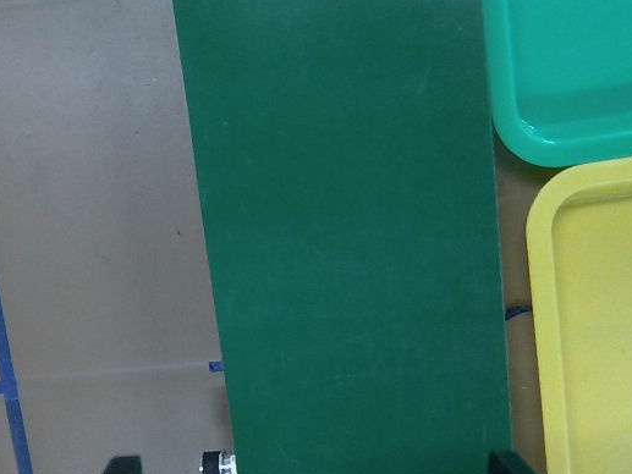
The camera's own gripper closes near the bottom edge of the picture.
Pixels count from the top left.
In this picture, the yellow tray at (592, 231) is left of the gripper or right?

Right, I think.

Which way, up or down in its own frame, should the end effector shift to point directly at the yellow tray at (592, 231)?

It's up in the gripper's frame.

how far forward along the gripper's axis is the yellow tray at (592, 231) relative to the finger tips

Something like 19.5cm.

